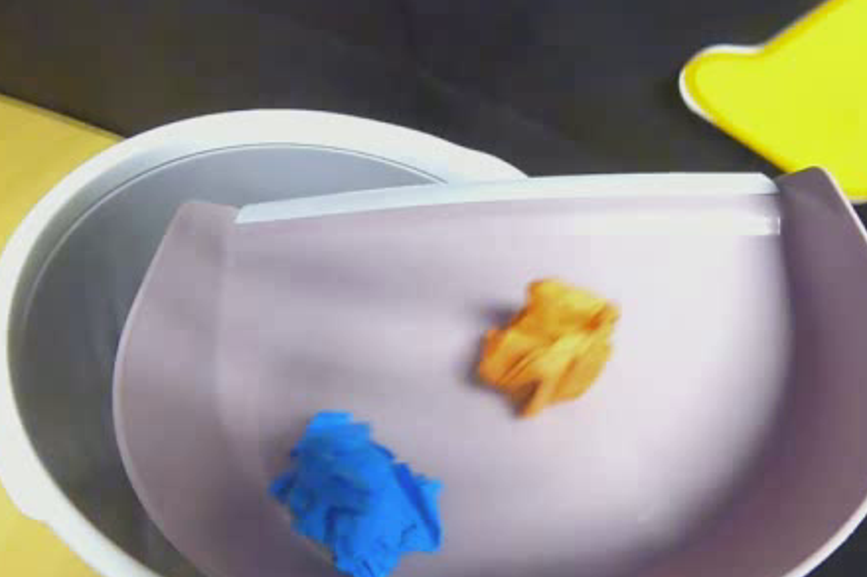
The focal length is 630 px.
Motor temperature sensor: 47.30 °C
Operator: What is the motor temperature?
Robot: The motor temperature is 47.30 °C.
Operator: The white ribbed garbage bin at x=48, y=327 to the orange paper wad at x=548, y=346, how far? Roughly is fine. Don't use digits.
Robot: Seventeen centimetres
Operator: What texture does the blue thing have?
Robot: crumpled and rough
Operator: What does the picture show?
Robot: A pale dustpan-like scoop holding a blue wad and an orange wad is seen over a round, white-rimmed container.
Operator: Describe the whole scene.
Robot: A pale, slightly purplish scoop holds two crumpled wads, one blue and one orange, and partly covers a round container with a white rim. A dark surface lies behind them, with a tan surface at the left. Part of a bright yellow object with a pale edge shows at the top right.
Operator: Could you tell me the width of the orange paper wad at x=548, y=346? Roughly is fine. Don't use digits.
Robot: Three centimetres
